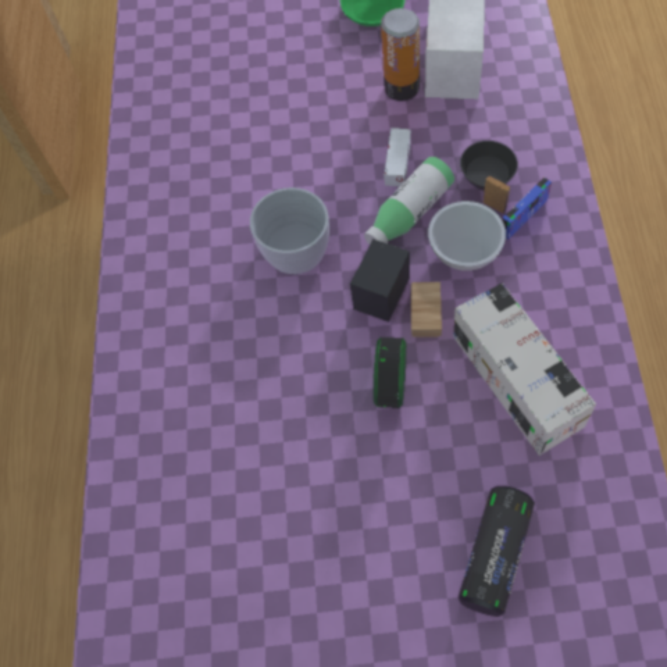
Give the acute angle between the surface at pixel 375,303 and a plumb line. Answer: approximately 0 deg
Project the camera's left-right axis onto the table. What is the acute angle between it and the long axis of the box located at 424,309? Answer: approximately 88 deg
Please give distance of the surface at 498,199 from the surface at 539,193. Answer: approximately 2.2 inches
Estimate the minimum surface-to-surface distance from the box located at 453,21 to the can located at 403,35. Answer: approximately 0.4 inches
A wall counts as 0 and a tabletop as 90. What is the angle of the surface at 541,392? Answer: approximately 90 deg
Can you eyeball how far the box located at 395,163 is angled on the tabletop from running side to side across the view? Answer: approximately 81 deg
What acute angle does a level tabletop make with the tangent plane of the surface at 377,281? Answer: approximately 0 deg
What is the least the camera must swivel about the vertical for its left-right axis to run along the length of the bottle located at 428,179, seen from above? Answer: approximately 50 deg
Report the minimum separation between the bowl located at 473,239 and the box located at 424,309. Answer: approximately 0.9 inches
